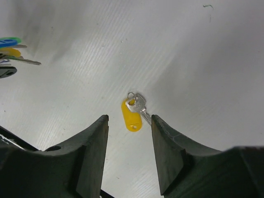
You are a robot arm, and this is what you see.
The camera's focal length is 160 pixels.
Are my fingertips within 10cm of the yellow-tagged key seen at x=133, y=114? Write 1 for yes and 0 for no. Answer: 1
